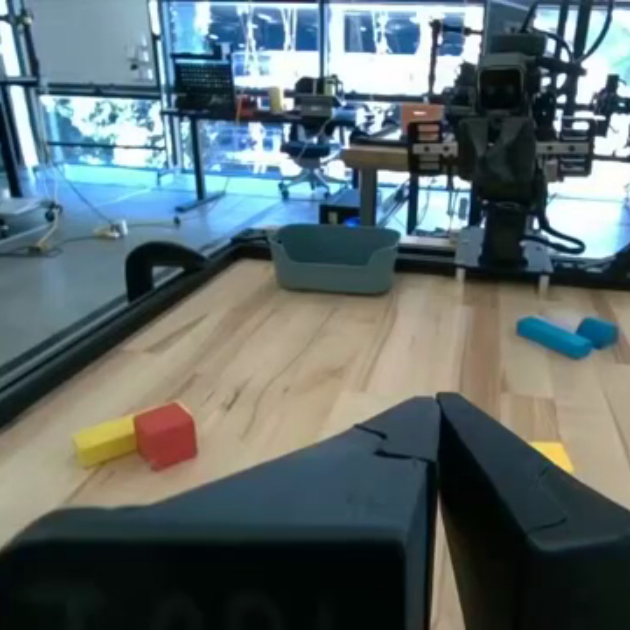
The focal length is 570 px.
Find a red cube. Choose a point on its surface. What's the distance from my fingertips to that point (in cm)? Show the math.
Where the fingertips would meet: at (432, 420), depth ≈ 11.0 cm
Red cube: at (167, 426), depth ≈ 37.0 cm
Ahead = object depth - fingertip depth = 37.0 - 11.0 = 26.0 cm
Right of the fingertips ≈ -14.9 cm
Down from the fingertips ≈ 5.0 cm
Straight-line distance = sqrt(ahead^2 + right^2 + down^2) = sqrt(26.0^2 + (-14.9)^2 + 5.0^2) = 30.4 cm
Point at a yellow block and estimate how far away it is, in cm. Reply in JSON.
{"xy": [104, 440], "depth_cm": 37.4}
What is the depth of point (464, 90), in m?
0.588
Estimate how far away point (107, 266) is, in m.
3.312
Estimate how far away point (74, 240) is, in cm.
374.8
